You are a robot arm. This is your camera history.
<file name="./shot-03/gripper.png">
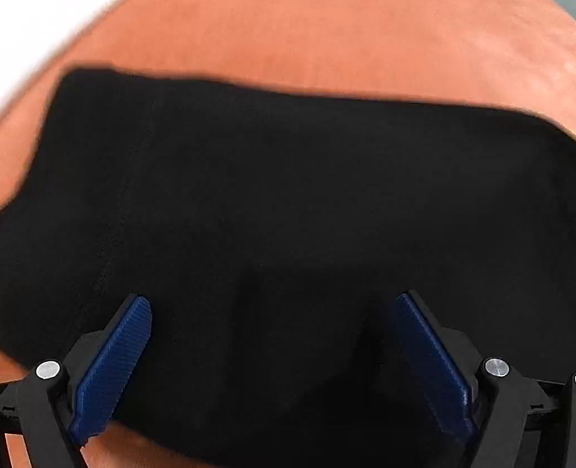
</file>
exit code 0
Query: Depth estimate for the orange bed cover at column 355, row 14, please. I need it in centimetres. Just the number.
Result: 28.2
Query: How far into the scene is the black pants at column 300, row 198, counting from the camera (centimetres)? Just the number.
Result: 14.6
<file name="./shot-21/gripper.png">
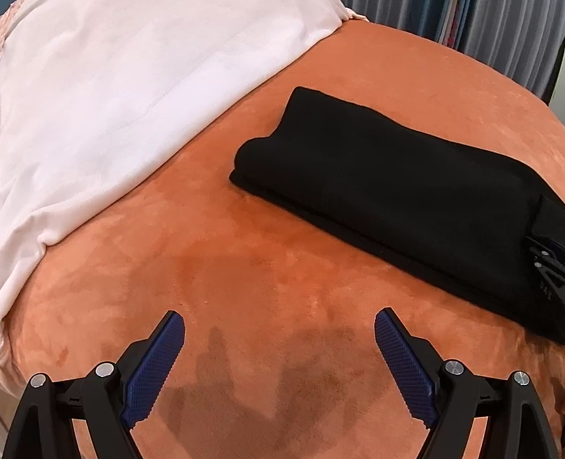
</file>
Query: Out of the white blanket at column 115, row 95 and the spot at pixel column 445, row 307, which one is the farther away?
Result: white blanket at column 115, row 95
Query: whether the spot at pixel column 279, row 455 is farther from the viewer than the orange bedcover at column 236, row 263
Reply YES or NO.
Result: NO
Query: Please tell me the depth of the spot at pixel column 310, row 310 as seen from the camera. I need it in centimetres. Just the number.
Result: 15.2
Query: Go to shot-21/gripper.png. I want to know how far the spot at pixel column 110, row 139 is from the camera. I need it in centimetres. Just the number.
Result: 23.7
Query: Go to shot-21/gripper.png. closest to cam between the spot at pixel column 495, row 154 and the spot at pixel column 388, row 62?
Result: spot at pixel column 495, row 154
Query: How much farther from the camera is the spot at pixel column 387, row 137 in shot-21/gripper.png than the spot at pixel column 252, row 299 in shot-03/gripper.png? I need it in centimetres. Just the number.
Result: 10.9
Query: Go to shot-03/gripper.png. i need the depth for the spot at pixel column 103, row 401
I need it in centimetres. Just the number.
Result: 7.1
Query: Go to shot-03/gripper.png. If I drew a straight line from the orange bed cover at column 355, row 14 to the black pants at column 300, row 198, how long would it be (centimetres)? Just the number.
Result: 24.7
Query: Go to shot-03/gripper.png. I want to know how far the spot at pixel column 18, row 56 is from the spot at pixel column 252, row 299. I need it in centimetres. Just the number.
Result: 29.5
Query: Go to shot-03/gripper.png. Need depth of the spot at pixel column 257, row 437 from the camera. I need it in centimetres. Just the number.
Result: 10.3
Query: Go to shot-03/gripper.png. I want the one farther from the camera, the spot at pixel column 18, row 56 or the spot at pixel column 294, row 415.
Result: spot at pixel column 18, row 56
